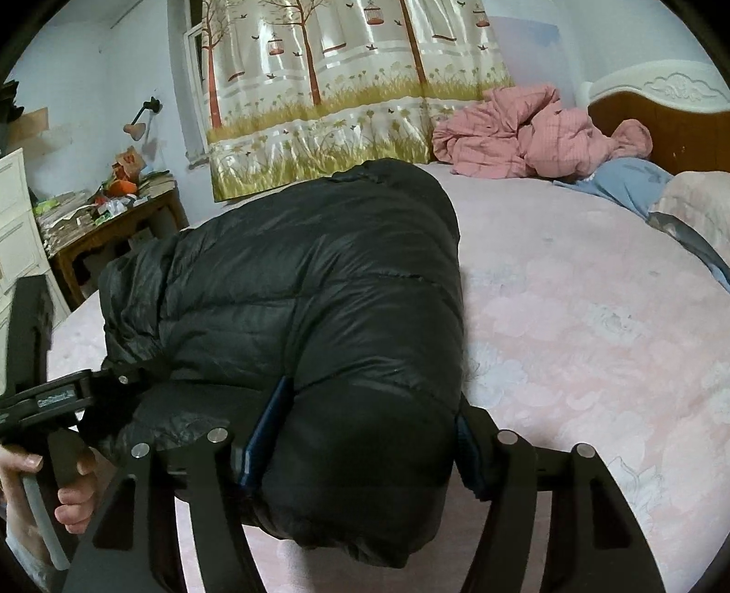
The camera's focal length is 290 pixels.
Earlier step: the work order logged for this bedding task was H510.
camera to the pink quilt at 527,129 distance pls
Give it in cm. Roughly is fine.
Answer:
72 centimeters.
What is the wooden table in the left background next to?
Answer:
It's next to a white cabinet with drawers.
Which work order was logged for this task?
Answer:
H510
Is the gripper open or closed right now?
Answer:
It's open, with the jaws spread wide apart.
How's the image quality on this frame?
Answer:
It's reasonably sharp and lit well enough, with dark rounded vignetting at the corners.
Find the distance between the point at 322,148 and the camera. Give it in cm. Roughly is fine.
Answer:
123 centimeters.
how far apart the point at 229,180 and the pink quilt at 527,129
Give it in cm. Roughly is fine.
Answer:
132 centimeters.
